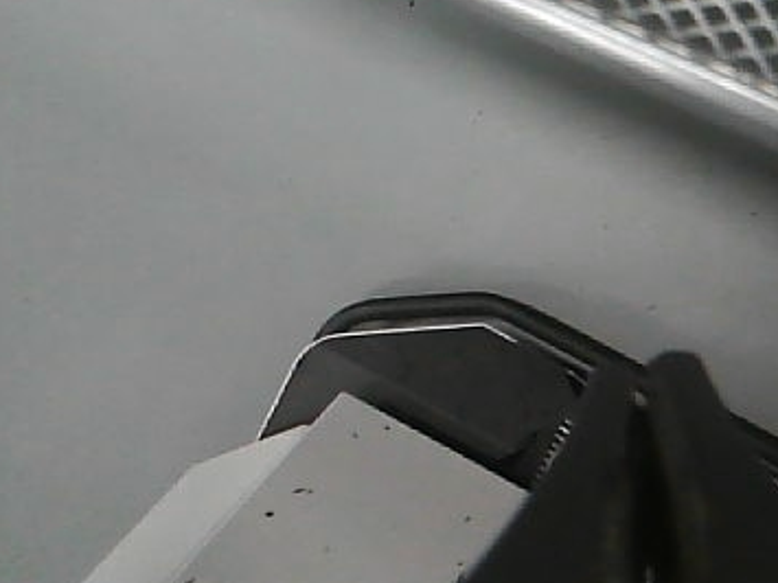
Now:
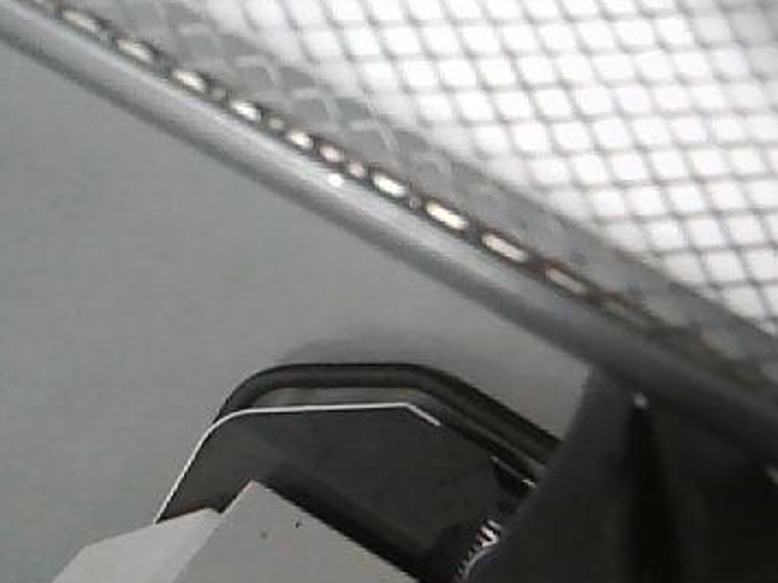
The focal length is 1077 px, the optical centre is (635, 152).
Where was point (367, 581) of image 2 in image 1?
[453, 476]
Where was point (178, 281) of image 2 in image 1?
[265, 233]
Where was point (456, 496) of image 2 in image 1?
[534, 405]
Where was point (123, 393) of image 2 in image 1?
[222, 341]
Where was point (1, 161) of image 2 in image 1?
[97, 132]
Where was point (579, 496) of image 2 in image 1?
on the gripper
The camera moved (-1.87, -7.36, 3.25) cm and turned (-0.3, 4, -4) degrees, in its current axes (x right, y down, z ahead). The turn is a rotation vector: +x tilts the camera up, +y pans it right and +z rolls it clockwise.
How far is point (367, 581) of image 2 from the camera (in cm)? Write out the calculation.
Match in image 1: (453, 476)
Lens distortion: small
Without the rotation = (453, 476) rotated by (0.3, -4, 4) degrees = (353, 458)
Disparity in y = 458 − 581 = -123 px
Pixels from centre = 458 − 152 = 306 px
Depth = (focal length × move down − pixels from centre × move ahead) / disparity = (1077 × (-7.36) − 306 × 3.25) / (-123) = (-7926.72 − 994.5) / (-123) = -8921.22 / (-123) = 72.5 cm
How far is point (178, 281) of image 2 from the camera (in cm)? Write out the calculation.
Match in image 1: (265, 233)
Lens distortion: small
Without the rotation = (265, 233) rotated by (0.3, -4, 4) degrees = (174, 200)
Disparity in y = 200 − 281 = -81 px
Pixels from centre = 200 − 152 = 48 px
Depth = (focal length × move down − pixels from centre × move ahead) / disparity = (1077 × (-7.36) − 48 × 3.25) / (-81) = (-7926.72 − 156) / (-81) = -8082.72 / (-81) = 99.8 cm
